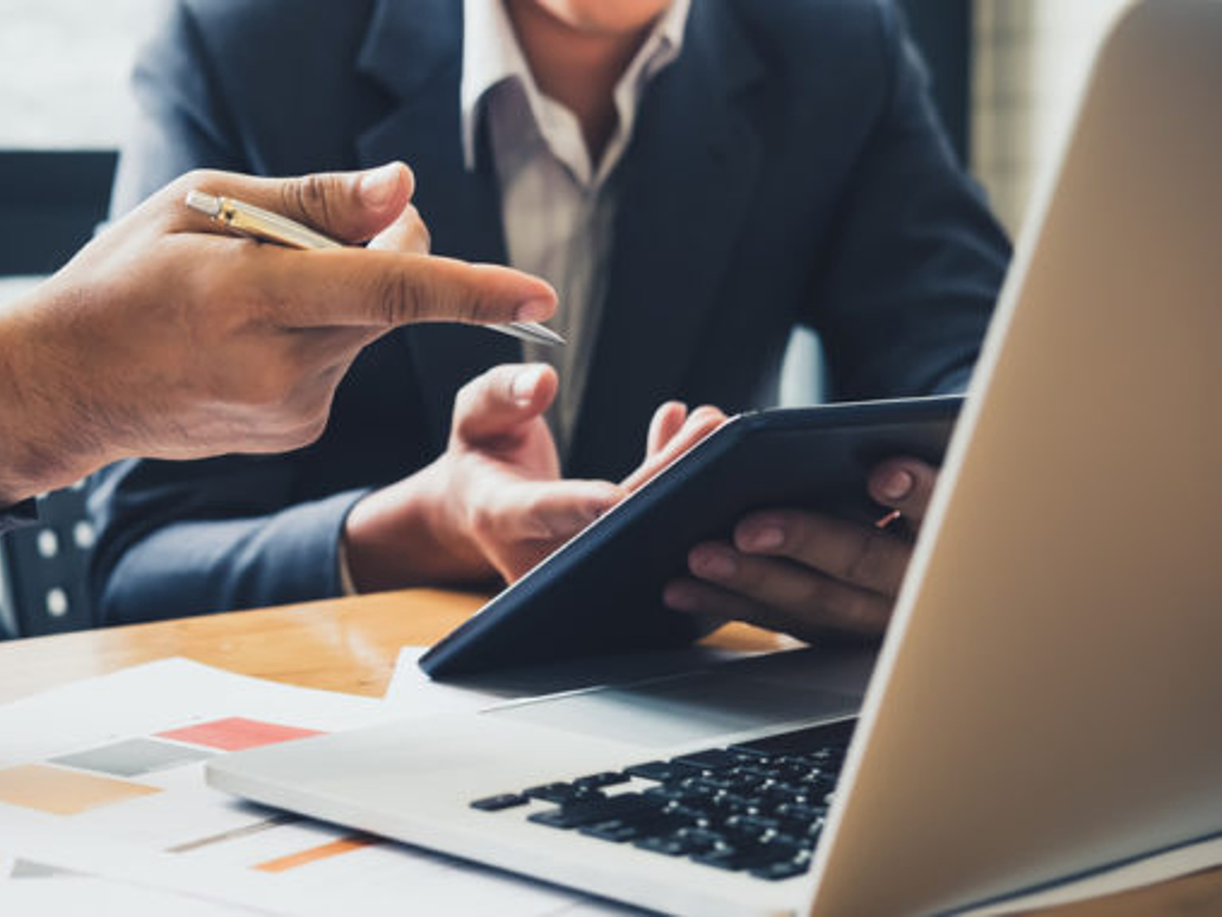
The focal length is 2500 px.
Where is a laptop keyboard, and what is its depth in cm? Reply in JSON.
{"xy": [706, 802], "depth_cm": 73.2}
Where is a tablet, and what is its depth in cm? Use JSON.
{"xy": [679, 521], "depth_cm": 91.5}
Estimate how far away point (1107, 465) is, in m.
0.68
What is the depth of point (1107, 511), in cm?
68.4
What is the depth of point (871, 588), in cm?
100.3
